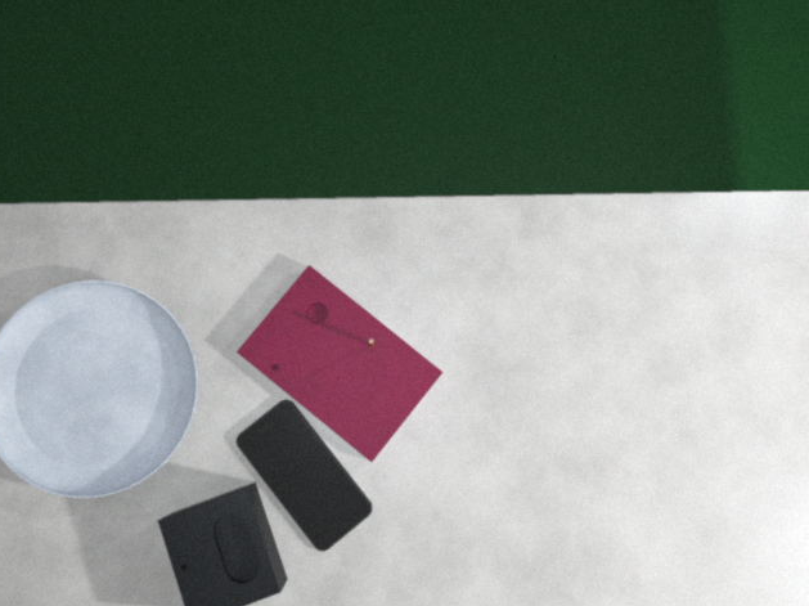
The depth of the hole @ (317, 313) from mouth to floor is 0.8 cm.
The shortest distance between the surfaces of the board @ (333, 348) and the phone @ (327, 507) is 0.4 cm.
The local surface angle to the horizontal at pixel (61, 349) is 0°.
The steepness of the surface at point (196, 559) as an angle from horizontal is 0°.
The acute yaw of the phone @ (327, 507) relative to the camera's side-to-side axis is 51°.
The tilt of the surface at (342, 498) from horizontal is 0°.
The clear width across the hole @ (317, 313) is 2.2 cm.
